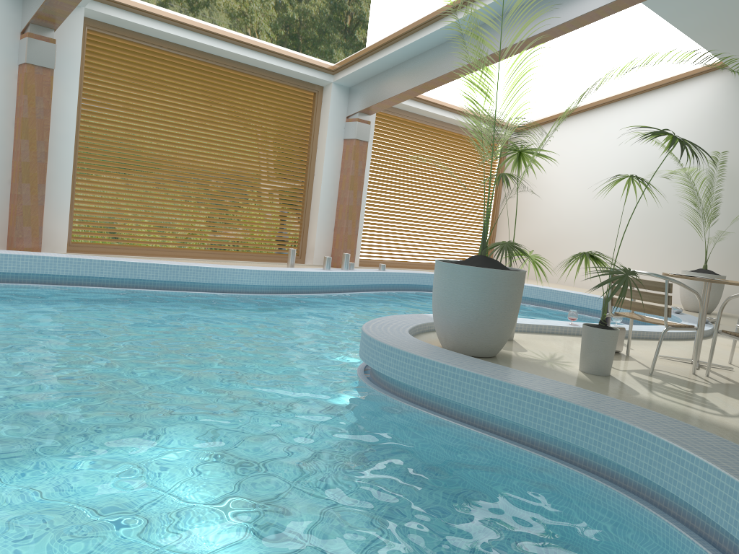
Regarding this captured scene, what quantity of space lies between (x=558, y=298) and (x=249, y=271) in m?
5.34

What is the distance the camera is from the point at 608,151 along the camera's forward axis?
41.6ft

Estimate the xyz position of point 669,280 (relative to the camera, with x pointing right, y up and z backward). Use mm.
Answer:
(2161, -23, -4613)

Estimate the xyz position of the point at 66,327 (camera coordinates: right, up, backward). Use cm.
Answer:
(-243, -41, -514)

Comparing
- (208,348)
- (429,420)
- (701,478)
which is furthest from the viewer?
(208,348)

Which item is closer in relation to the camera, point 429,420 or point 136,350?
point 429,420

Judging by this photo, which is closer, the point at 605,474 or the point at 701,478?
the point at 701,478

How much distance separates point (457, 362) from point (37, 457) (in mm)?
2289

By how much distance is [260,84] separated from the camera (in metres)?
10.2

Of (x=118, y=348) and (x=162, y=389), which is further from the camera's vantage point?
(x=118, y=348)

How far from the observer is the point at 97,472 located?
259cm

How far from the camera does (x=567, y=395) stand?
3.37 metres

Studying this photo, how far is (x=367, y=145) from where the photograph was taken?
10.9 m

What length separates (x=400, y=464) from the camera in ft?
9.97

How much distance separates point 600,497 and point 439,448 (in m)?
0.81

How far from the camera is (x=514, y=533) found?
2472mm

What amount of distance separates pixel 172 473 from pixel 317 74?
8710mm

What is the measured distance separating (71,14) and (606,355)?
7.26 metres

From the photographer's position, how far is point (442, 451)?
130 inches

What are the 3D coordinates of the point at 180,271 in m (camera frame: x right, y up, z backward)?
(-2.30, 0.07, -7.78)

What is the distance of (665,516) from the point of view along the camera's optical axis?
9.12 feet

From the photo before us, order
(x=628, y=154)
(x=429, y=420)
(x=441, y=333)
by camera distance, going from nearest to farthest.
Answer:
(x=429, y=420) → (x=441, y=333) → (x=628, y=154)

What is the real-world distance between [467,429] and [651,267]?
31.5 ft
